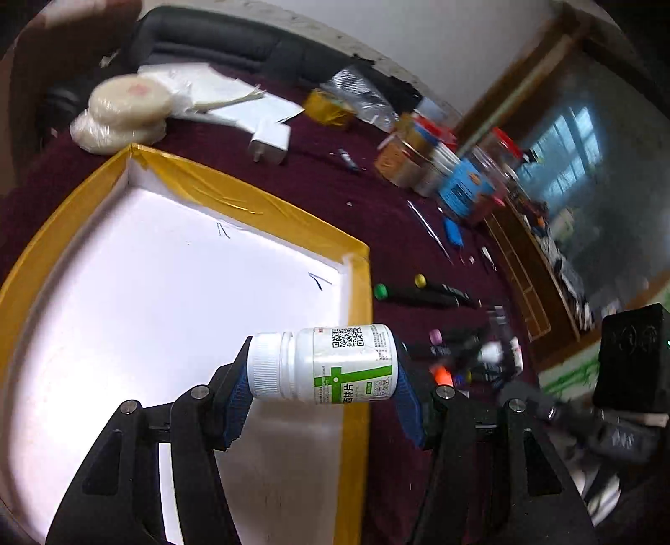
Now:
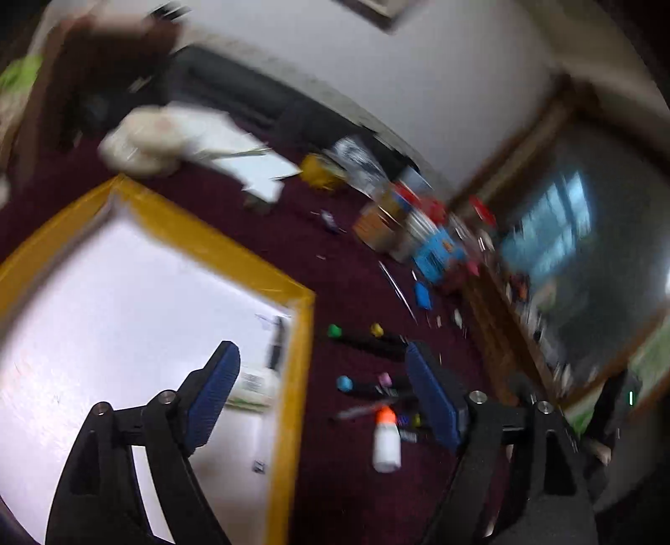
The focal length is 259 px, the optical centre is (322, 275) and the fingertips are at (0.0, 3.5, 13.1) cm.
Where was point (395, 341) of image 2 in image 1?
[441, 290]
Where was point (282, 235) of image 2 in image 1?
[303, 183]
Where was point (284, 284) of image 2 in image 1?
[334, 237]
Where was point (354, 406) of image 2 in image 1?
[414, 370]
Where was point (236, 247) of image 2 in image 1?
[274, 200]
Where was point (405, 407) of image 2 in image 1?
[458, 366]
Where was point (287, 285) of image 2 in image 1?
[338, 238]
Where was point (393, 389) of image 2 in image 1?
[445, 347]
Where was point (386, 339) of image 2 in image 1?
[431, 288]
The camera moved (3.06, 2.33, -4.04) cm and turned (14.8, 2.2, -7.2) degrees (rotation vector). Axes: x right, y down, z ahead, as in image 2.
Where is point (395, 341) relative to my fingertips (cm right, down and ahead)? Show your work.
Same point in image 1: (441, 290)
Lens distortion: too large to triangulate
Depth by eye: about 33.7 cm
Right of the camera: about 10.1 cm
Down from the camera: about 9.0 cm
Offset = (right, down, depth) - fingertips = (10.1, 9.0, 33.7) - (0.0, 3.5, 13.1) = (10.1, 5.5, 20.6) cm
If I closed now, would that point be between the fingertips? no
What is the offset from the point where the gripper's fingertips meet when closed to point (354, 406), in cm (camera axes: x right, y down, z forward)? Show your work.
Same point in image 1: (414, 370)
Lens distortion: large, but it mostly cancels out here
With the camera's turn undone = (414, 370) rotated by (-14.8, -2.2, 7.2) degrees = (397, 466)
Parallax in y = 466 - 406 = 60 px
Pixels from centre = 466 - 275 = 191 px
Depth = (focal length * move down - pixels from centre * move ahead) / parallax = (259 * 2.33 - 191 * (-4.04)) / 60 = (603.47 - (-771.64)) / 60 = 1375.11 / 60 = 22.9 cm
Right of the camera: about 3.1 cm
Down from the camera: about 12.7 cm
Offset = (right, down, depth) - fingertips = (3.1, 12.7, 22.9) - (0.0, 3.5, 13.1) = (3.1, 9.2, 9.8) cm
If I closed now, would that point be between the fingertips? no
